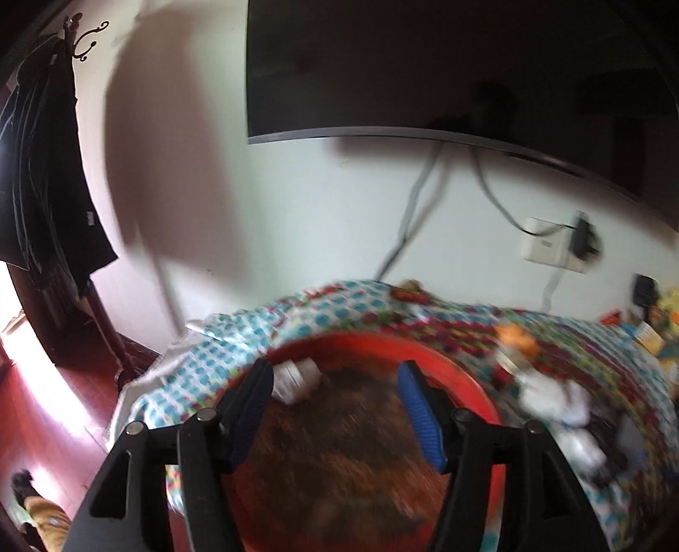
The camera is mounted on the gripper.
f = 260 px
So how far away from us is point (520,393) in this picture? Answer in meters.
0.274 meters

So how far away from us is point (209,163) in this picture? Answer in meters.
0.514 meters

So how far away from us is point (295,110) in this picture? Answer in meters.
0.326 meters

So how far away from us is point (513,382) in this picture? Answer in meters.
0.286 meters

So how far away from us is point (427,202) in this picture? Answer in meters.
0.441 meters

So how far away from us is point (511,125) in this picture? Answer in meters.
0.249 meters

